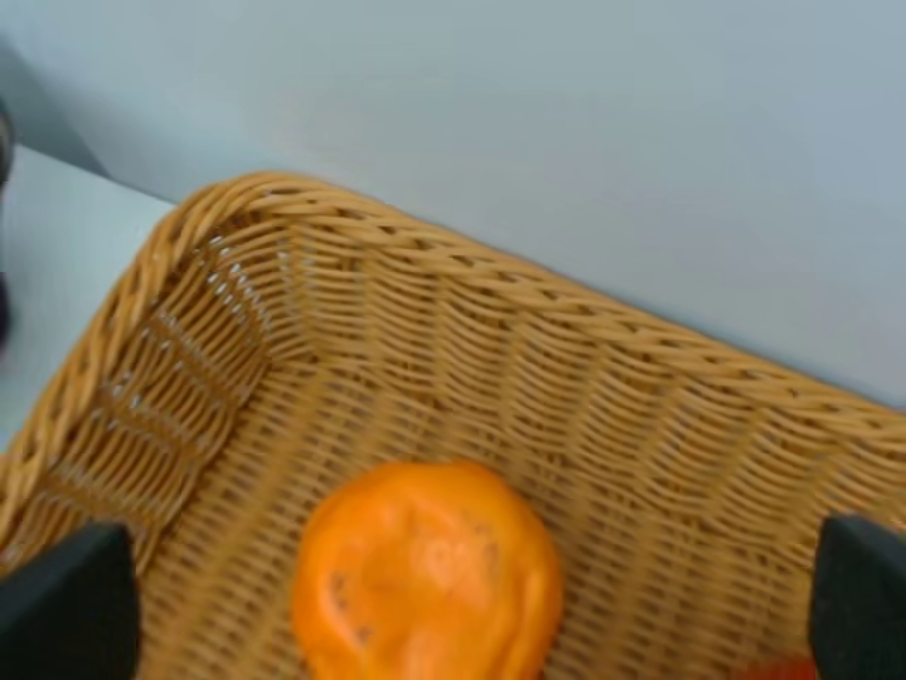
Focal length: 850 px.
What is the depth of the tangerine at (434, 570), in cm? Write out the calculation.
Actual size ≈ 6.8 cm
Edge pixels: (295, 570), (559, 570)
Apparent size = 559 − 295 = 264 px
Distance from the camera = focal length × actual size ÷ apparent size = 850 × 6.8 ÷ 264 = 21.9 cm
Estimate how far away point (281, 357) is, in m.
0.30
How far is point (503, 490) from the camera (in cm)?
22.5
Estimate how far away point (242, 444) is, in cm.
28.6
